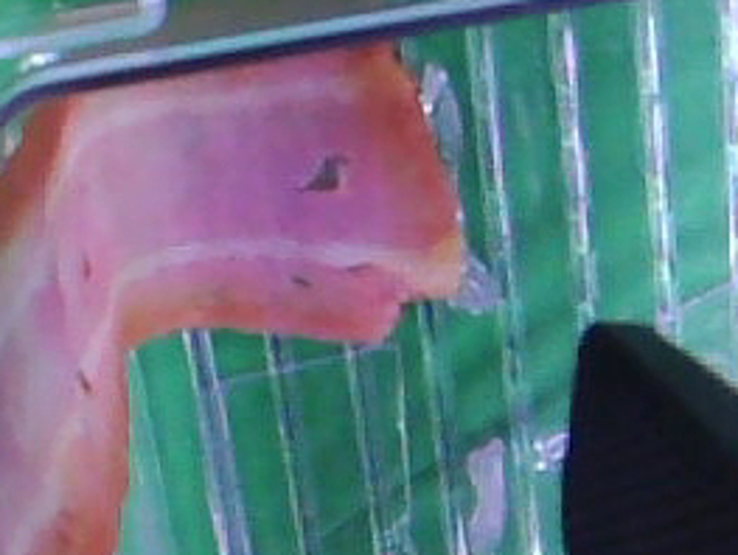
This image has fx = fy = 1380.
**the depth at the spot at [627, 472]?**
11.4 centimetres, roughly.

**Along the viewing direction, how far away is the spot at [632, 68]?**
It's 19.1 centimetres away.

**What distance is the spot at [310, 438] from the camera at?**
It's roughly 20.8 centimetres from the lens.

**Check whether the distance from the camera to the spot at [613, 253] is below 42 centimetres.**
yep

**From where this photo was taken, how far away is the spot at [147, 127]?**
The spot at [147, 127] sits about 17.9 centimetres away.

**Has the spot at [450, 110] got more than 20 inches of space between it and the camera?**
nope

